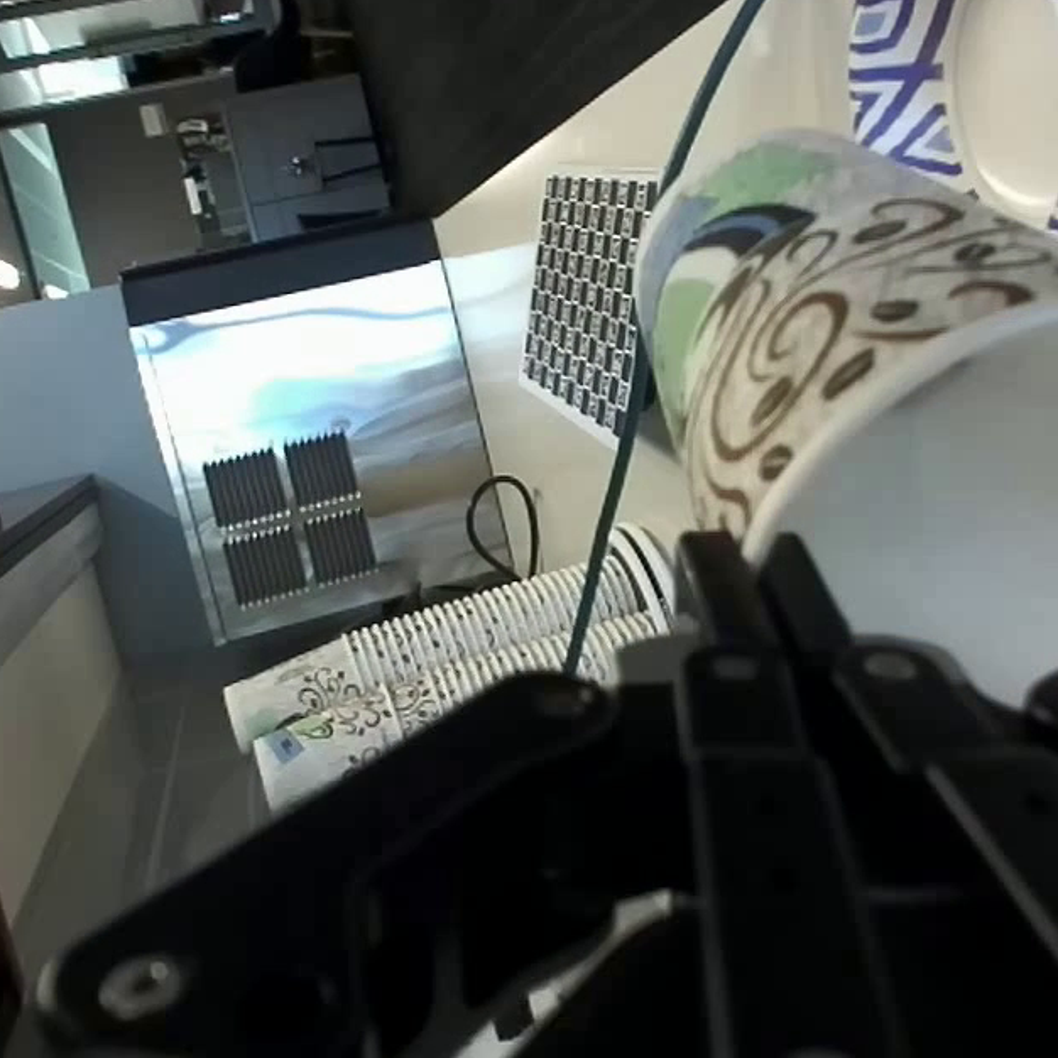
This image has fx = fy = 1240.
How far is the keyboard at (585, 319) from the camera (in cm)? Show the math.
Real span ≈ 20.5 cm
Endpoints: (573, 420), (603, 170)
Apparent span = √((603 − 573)² + (420 − 170)²) = 252 px
Depth = focal length × real span ÷ apparent span = 1240 × 20.5 ÷ 252 = 100.9 cm
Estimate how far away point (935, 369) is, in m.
0.151
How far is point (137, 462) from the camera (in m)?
2.264
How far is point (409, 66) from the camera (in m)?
6.176
